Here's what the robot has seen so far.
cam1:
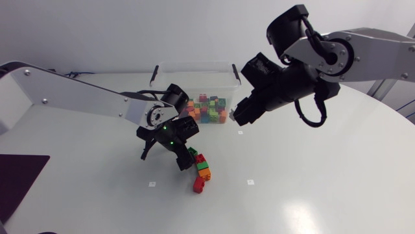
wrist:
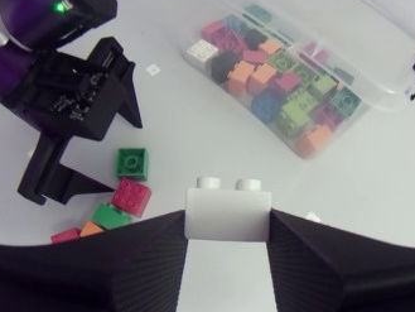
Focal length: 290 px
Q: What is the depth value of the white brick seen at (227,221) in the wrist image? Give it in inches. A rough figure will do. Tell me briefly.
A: 4 inches.
